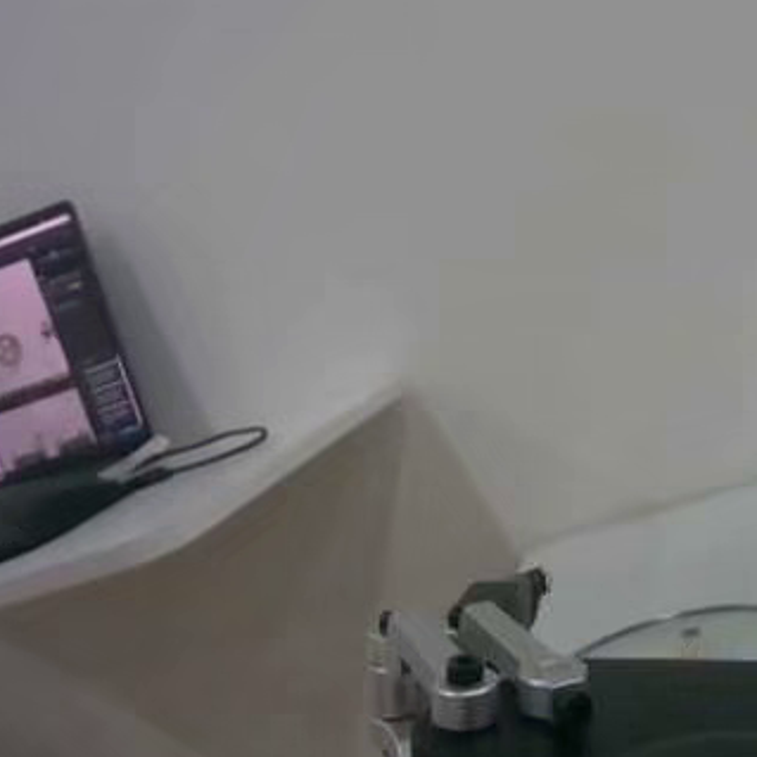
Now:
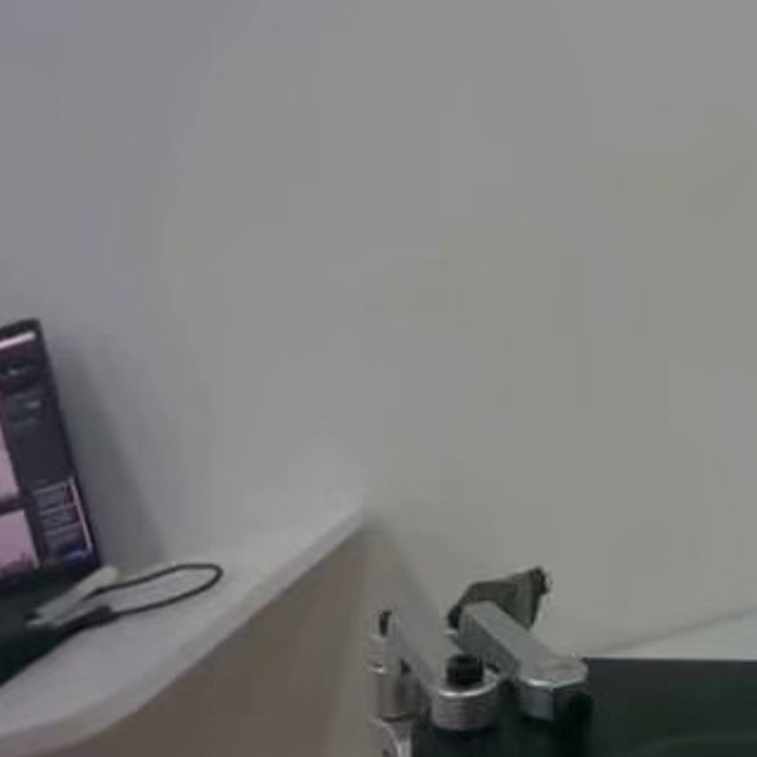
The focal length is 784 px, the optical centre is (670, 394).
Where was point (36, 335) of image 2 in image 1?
[71, 217]
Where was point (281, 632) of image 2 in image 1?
[325, 502]
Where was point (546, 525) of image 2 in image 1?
[575, 392]
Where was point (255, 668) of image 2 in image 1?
[303, 537]
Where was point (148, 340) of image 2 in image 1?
[178, 220]
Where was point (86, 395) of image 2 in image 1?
[124, 277]
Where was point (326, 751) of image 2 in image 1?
[375, 613]
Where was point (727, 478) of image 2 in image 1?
[752, 340]
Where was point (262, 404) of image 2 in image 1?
[293, 280]
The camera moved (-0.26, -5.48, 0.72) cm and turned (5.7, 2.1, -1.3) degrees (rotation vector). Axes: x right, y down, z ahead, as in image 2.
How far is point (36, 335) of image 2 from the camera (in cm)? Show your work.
Same point in image 1: (71, 217)
Lens distortion: too large to triangulate
Estimated depth ≈ 74.2 cm
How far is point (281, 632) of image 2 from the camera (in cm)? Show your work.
Same point in image 1: (325, 502)
Lens distortion: small
Without the rotation = (325, 502) rotated by (-5.7, -2.1, 1.3) degrees = (280, 577)
Disparity in y = 577 - 632 = -55 px
Pixels from centre = 577 - 394 = 183 px
Depth = (focal length · move down - pixels from centre · move ahead) / disparity = (784 · (-5.48) - 183 · 0.72) / (-55) = (-4296.32 - 131.76) / (-55) = -4428.08 / (-55) = 80.5 cm
